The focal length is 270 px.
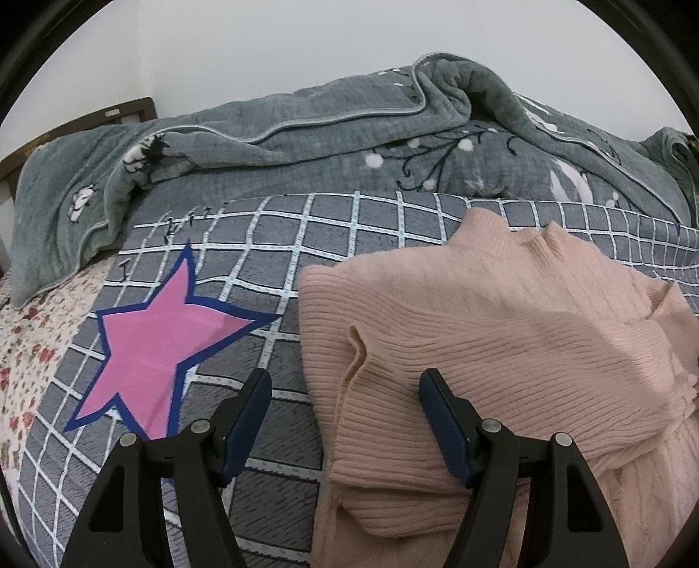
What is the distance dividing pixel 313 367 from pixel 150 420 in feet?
0.326

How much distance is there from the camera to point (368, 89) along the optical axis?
27.4 centimetres

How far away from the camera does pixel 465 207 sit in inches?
10.07

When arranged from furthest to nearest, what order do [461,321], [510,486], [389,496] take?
1. [461,321]
2. [389,496]
3. [510,486]

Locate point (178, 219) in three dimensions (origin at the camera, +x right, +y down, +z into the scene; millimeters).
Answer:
(-173, -88, 230)

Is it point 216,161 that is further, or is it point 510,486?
point 216,161

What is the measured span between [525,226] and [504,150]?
0.095m

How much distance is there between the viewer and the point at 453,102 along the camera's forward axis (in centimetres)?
23.9

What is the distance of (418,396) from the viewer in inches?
4.17

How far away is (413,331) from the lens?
0.136m

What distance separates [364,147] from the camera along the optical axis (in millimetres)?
264

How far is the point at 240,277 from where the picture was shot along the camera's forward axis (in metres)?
0.188

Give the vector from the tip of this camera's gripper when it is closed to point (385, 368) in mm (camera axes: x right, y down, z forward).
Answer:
(17, -8, -23)

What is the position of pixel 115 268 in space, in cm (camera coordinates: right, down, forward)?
(-24.4, -3.7, 20.7)

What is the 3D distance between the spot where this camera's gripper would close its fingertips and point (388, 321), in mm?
35

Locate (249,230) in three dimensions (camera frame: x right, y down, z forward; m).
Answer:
(-0.081, -0.062, 0.212)

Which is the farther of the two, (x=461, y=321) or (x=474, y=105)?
(x=474, y=105)

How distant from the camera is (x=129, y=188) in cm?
24.4

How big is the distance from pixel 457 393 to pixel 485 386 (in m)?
0.014

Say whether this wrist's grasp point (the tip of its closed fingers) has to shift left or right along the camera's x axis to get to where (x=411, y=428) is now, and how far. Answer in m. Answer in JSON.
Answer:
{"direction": "right", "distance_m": 0.026}

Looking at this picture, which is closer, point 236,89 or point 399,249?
point 399,249

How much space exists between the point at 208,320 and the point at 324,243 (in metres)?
0.107

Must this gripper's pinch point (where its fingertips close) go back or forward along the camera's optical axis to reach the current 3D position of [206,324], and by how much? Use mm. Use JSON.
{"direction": "forward", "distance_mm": 29}

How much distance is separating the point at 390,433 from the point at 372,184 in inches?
9.87

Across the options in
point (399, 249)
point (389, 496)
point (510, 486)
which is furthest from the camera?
point (399, 249)

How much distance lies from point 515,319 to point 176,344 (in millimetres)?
211

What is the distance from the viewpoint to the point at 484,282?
0.559 ft
